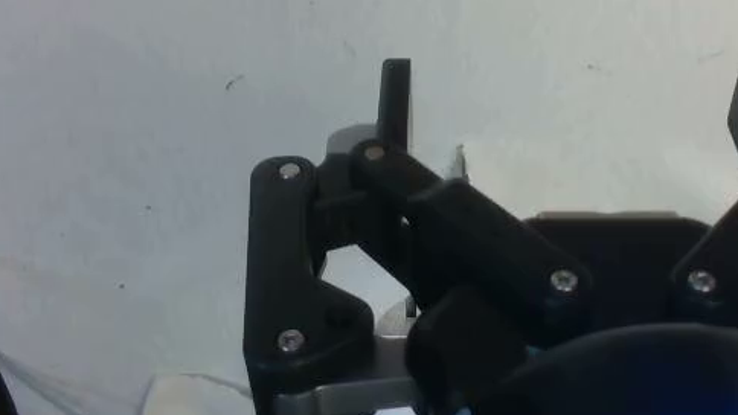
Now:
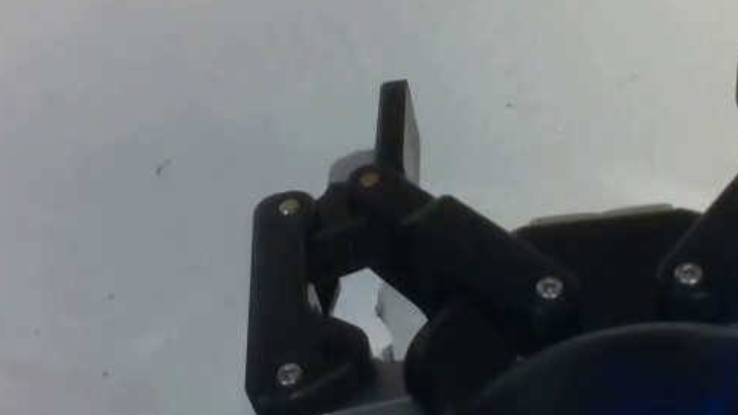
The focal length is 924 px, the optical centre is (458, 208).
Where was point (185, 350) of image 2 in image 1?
[211, 271]
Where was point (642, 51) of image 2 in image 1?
[730, 31]
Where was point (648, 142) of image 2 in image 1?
[713, 121]
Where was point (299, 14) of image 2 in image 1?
out of view
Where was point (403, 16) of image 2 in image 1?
out of view
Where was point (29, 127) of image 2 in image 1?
[105, 23]
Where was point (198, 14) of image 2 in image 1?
out of view
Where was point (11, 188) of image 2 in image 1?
[71, 84]
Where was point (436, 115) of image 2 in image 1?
[518, 67]
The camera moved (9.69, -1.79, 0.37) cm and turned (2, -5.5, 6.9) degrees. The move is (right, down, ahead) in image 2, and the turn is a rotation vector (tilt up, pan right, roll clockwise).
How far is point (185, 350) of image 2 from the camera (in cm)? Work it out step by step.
Match in image 1: (211, 271)
Lens distortion: small
With the camera's turn undone = (211, 271) rotated by (-2, 5.5, -6.9) degrees = (314, 325)
Parallax in x = 314 - 185 = 129 px
Pixels from centre = 314 - 458 = -144 px
Depth = (focal length * move right - pixels from centre * move ahead) / parallax = (924 * 9.69 - (-144) * 0.37) / 129 = (8953.56 - (-53.28)) / 129 = 9006.84 / 129 = 69.8 cm
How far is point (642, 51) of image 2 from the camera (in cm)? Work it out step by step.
Match in image 1: (730, 31)
Lens distortion: small
With the camera's turn undone = (730, 31) rotated by (-2, 5.5, -6.9) degrees = (805, 21)
Parallax in x = 805 - 642 = 163 px
Pixels from centre = 805 - 458 = 347 px
Depth = (focal length * move right - pixels from centre * move ahead) / parallax = (924 * 9.69 - 347 * 0.37) / 163 = (8953.56 - 128.39) / 163 = 8825.17 / 163 = 54.1 cm
